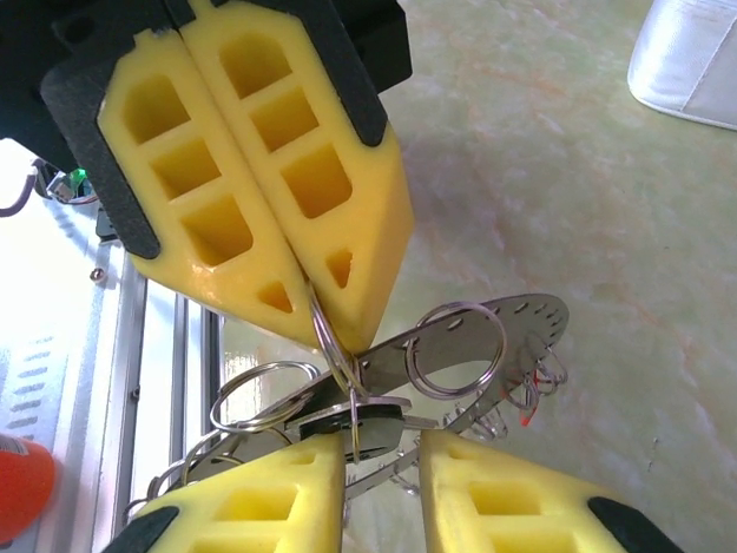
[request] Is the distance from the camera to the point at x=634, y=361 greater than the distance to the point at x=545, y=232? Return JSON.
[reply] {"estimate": false}
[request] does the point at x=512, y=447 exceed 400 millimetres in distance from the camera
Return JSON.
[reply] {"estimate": false}
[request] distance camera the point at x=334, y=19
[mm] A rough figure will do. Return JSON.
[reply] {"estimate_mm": 80}
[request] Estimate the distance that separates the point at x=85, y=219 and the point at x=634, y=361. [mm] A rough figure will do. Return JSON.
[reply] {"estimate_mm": 397}
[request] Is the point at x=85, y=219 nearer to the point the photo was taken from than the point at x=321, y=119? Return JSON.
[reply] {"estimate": false}
